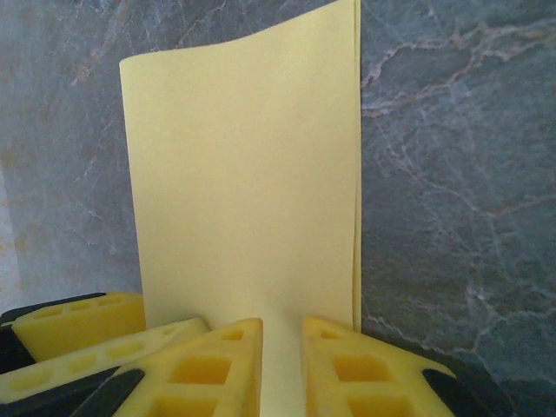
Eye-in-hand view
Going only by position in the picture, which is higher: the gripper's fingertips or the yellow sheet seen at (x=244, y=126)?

The yellow sheet seen at (x=244, y=126).

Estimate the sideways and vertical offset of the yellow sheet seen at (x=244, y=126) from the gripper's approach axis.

Left by 0.4 in / up by 2.0 in.

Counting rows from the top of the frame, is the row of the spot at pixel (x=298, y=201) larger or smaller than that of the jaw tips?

Smaller.

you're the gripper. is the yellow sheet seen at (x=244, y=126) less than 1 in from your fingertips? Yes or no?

No.

